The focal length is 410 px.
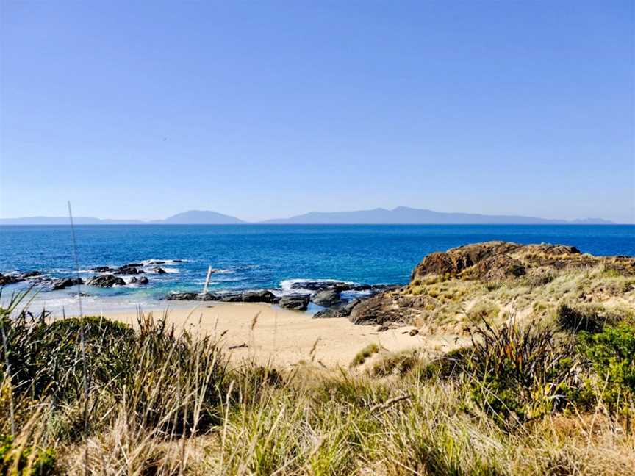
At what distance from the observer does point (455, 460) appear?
2.98 meters

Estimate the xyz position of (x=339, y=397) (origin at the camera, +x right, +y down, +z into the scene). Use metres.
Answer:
(0.27, 1.95, 5.00)

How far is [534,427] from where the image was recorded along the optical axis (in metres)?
3.86

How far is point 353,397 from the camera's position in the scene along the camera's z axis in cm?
501

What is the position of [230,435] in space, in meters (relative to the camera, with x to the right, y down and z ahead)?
(-0.76, 1.72, 3.54)

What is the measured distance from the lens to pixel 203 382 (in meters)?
4.41

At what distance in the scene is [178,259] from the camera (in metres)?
65.9

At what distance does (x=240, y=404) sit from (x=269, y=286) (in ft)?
118

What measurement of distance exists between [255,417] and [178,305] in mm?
27158

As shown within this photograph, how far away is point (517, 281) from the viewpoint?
20.7 metres

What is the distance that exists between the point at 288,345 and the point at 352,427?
1346 cm

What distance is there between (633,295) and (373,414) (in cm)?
1557

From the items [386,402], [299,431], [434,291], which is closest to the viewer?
[386,402]

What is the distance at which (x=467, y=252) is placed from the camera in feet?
93.7

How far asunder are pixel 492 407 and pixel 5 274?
166ft

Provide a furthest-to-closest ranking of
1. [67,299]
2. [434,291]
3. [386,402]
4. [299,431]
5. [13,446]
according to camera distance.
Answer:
[67,299] → [434,291] → [299,431] → [386,402] → [13,446]

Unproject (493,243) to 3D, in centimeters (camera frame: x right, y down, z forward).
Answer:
(1281, 40, 2967)

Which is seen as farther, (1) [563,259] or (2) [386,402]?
(1) [563,259]

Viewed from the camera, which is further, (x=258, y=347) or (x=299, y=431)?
(x=258, y=347)

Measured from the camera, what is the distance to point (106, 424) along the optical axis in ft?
13.0

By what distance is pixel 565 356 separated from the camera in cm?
575

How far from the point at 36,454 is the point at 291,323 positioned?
21.5 meters

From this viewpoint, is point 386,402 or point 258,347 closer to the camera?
point 386,402
